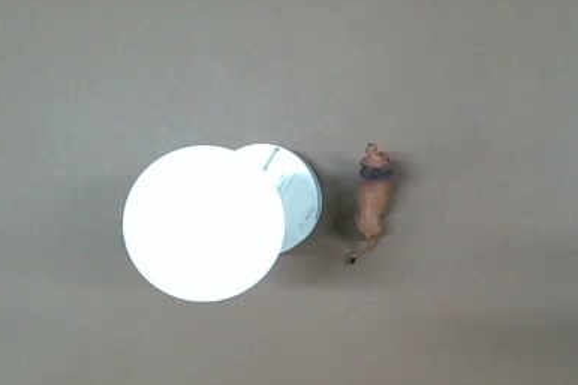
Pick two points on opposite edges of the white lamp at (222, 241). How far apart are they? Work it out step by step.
Real size: about 11.1 cm
Opposite edges: (222, 149), (222, 298)
Size in the image = 298 - 149 = 149 px
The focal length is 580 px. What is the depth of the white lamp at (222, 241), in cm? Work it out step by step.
Distance = focal length * real size / size in the image = 580 * 11.1 / 149 = 43.2 cm
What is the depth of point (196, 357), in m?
0.673
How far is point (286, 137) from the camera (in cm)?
63.5
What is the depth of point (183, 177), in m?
0.425
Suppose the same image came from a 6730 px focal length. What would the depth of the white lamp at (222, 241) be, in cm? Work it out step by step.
Distance = focal length * real size / size in the image = 6730 * 11.1 / 149 = 501.4 cm
